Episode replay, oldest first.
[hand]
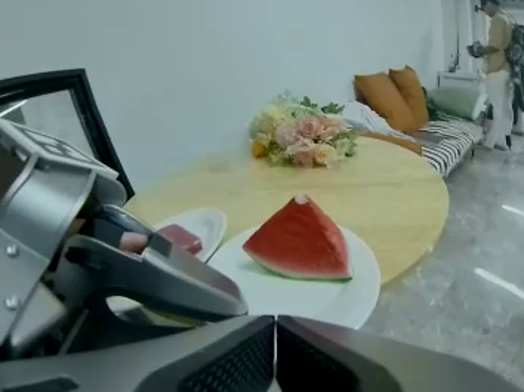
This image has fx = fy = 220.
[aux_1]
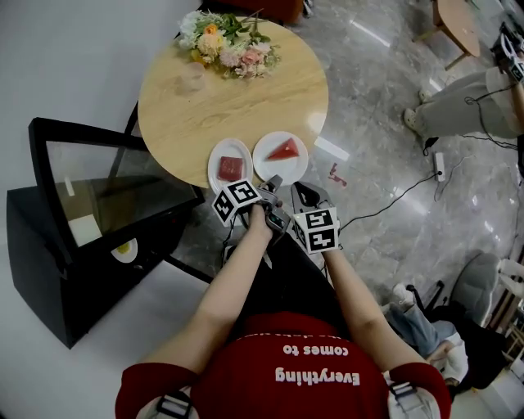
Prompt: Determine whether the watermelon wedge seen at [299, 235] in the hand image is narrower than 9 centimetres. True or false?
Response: true

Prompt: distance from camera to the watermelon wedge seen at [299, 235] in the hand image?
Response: Looks like 17.1 centimetres.

